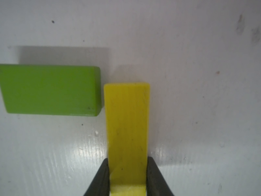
Distance from the fingertips to the green block located at [48, 90]: 8 centimeters.
The gap between the jaw tips and the yellow block located at [126, 127] is about 4 centimeters.
